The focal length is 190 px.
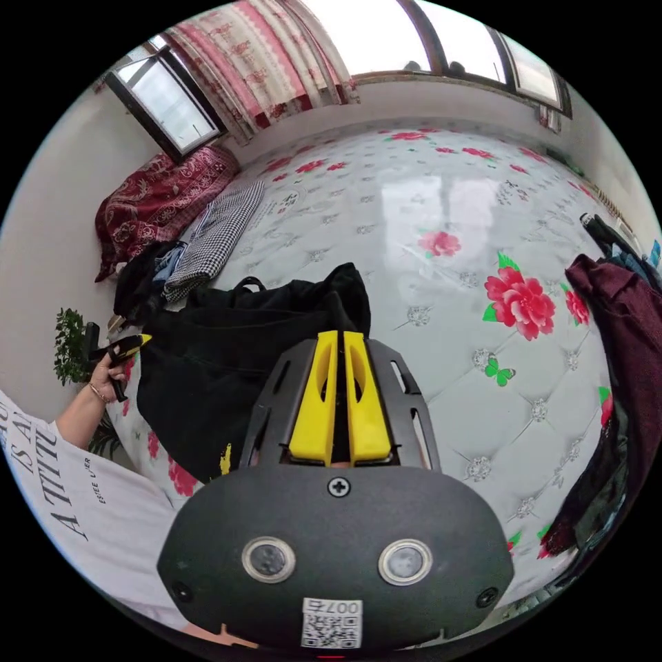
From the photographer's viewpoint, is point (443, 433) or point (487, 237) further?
point (487, 237)

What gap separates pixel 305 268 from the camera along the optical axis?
39.5cm

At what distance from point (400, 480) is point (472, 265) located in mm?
374

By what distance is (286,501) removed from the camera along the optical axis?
0.136 ft

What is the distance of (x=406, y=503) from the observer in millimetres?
40

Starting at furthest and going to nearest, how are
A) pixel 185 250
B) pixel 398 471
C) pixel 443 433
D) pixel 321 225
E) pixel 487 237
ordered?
pixel 185 250, pixel 321 225, pixel 487 237, pixel 443 433, pixel 398 471

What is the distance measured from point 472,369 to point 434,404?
0.247ft

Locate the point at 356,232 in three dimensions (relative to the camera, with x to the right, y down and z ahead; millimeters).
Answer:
(55, -237, 393)

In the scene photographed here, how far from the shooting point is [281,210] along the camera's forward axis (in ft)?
1.845

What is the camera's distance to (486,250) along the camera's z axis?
28.2 centimetres

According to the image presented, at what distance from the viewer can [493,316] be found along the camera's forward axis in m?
0.240

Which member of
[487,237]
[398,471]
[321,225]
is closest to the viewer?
[398,471]

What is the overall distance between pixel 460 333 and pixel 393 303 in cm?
11.6

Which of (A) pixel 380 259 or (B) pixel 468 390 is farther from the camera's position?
(A) pixel 380 259

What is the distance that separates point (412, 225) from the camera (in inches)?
13.99

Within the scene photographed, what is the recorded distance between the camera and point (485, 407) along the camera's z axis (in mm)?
200

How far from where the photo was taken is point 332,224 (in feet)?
1.421

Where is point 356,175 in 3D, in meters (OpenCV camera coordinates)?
(0.087, -0.558, 0.520)

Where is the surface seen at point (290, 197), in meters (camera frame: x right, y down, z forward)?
(-0.149, -0.514, 0.587)

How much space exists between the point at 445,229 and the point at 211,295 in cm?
54.8

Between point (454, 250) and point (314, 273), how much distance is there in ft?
0.925

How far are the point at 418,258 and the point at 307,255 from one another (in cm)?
23.5

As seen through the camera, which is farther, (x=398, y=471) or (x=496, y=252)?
(x=496, y=252)
